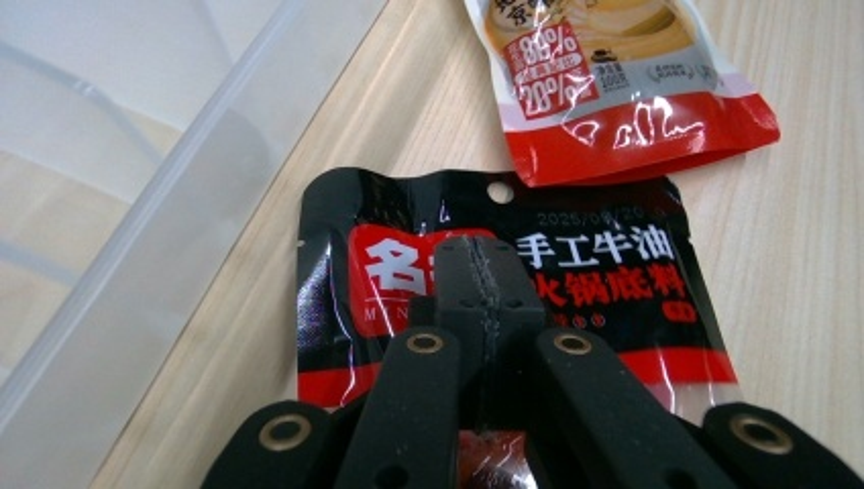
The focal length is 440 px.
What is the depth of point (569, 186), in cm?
13.4
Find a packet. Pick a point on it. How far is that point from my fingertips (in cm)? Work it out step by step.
Where the fingertips would meet: pixel (472, 269), depth ≈ 11.2 cm
Packet: pixel (628, 106), depth ≈ 13.2 cm
Ahead = object depth - fingertip depth = 13.2 - 11.2 = 2.0 cm
Right of the fingertips ≈ 4.9 cm
Down from the fingertips ≈ -4.8 cm
Distance = √(ahead² + right² + down²) = √(2.0² + 4.9² + (-4.8)²) = 7.1 cm
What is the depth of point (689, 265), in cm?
12.4
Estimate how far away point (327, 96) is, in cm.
14.5
